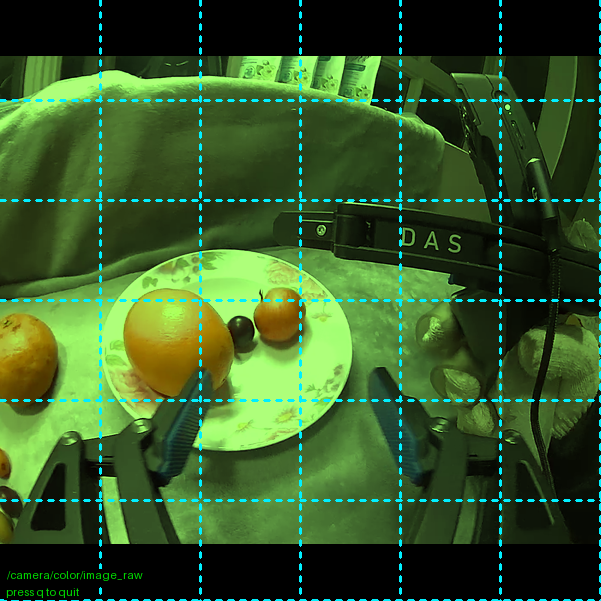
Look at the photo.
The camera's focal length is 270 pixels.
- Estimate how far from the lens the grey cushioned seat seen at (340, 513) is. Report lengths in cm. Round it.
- 12 cm.
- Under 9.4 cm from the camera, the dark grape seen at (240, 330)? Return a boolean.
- false
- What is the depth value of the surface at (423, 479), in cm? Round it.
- Depth: 6 cm.
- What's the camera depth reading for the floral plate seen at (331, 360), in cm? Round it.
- I'd say 18 cm.
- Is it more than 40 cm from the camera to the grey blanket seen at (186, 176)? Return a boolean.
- false
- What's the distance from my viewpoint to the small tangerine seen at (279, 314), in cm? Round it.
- 19 cm or so.
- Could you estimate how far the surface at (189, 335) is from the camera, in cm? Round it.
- That's 13 cm.
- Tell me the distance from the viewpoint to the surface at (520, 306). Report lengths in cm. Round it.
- 9 cm or so.
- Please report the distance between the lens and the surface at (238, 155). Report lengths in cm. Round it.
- 23 cm.
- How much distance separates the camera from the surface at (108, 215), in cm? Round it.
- I'd estimate 20 cm.
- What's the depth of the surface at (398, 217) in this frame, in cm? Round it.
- Approximately 9 cm.
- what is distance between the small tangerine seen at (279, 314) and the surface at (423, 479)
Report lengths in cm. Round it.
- Around 14 cm.
